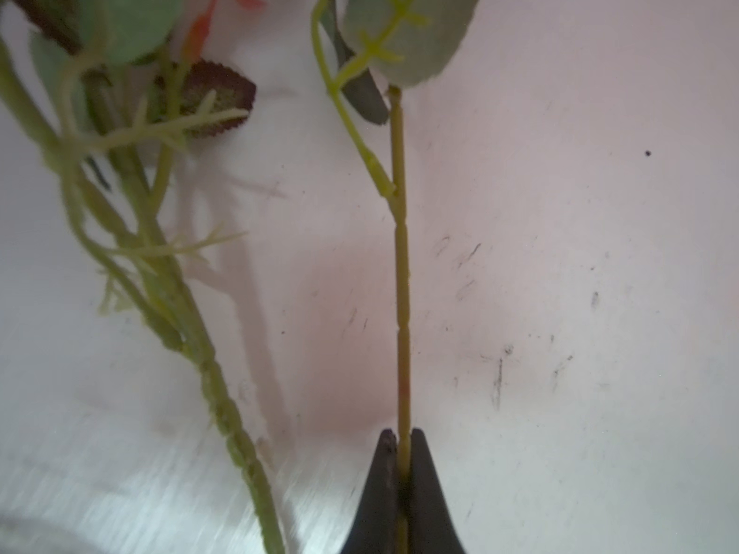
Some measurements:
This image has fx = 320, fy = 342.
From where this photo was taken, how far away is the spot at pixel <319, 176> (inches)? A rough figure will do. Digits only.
4
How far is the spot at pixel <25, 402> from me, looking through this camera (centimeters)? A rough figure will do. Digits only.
9
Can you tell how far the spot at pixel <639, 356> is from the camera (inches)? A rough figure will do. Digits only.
5
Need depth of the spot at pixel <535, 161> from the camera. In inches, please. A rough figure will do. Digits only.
5
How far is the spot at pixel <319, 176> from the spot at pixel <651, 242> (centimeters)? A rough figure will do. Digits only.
14
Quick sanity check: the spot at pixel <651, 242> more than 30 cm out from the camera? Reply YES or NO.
NO.
